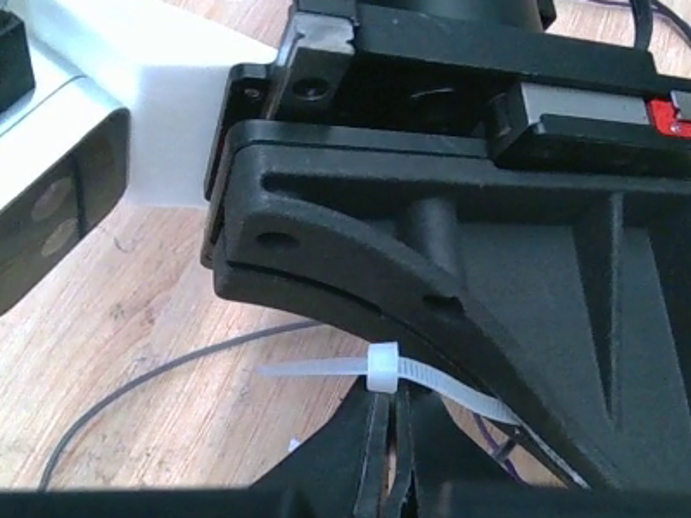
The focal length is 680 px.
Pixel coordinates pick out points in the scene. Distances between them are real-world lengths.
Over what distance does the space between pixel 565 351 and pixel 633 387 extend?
17 millimetres

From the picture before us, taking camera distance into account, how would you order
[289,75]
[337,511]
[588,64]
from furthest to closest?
[588,64], [289,75], [337,511]

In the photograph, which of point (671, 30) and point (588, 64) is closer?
point (588, 64)

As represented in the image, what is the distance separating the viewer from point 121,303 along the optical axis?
0.322m

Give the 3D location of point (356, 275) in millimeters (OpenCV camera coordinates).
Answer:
(2, 3, 125)

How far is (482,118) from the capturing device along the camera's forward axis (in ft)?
0.436

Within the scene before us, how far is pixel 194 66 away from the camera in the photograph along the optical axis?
0.389 ft

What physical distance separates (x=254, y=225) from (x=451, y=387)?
0.056m

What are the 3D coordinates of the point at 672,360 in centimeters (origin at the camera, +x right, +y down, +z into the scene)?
(7.1, 2.2, 14.1)

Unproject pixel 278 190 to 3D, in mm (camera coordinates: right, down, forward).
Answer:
(-11, -11, 116)

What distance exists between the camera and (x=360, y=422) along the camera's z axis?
0.106 meters

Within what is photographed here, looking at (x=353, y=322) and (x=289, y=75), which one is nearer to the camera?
(x=289, y=75)

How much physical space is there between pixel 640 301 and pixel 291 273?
2.97 inches

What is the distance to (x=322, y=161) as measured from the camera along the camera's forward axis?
0.117m

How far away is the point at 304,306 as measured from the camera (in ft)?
0.482

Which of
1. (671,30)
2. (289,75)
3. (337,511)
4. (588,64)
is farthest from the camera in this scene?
(671,30)

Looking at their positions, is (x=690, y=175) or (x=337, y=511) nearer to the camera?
(x=337, y=511)

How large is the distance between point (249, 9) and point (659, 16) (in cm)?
25.2

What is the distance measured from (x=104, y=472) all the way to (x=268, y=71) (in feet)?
0.665

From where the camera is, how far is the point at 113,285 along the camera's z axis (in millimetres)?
332

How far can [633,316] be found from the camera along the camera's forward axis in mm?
141

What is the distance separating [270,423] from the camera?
249 mm

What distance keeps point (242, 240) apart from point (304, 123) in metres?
0.023
